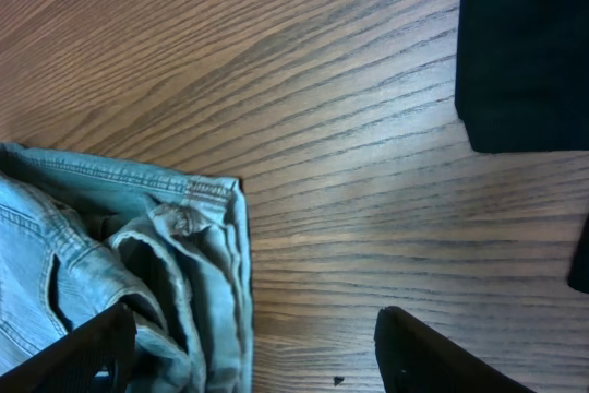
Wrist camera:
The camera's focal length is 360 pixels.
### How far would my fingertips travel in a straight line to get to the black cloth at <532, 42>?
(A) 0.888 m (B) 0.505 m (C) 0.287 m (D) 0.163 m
D

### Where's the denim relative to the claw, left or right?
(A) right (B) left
B

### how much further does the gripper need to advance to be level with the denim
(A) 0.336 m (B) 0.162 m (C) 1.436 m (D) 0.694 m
B

